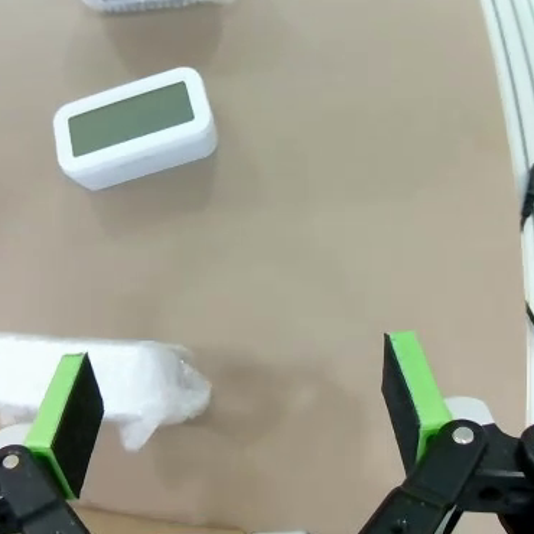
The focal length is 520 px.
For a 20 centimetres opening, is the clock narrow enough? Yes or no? yes
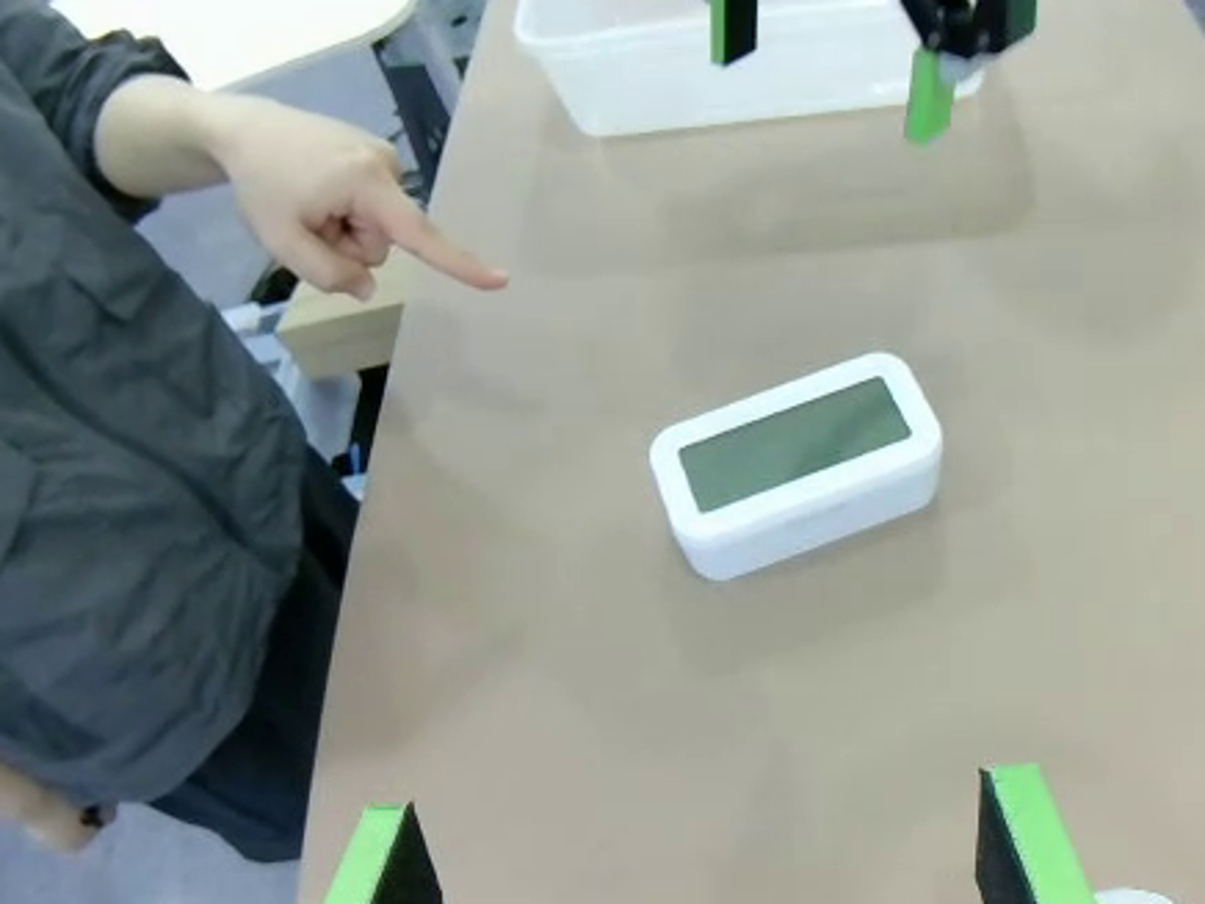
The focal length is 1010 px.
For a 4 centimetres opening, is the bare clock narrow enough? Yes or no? no
